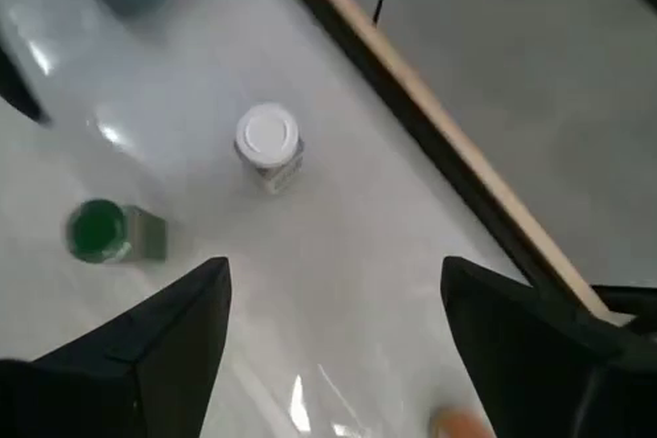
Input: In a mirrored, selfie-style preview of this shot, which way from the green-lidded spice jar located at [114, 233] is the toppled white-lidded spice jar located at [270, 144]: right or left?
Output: left
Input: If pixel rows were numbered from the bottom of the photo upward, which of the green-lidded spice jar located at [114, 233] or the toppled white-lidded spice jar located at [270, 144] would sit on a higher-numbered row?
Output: the toppled white-lidded spice jar
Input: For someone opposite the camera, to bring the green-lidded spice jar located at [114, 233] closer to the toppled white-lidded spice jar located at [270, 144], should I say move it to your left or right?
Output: left
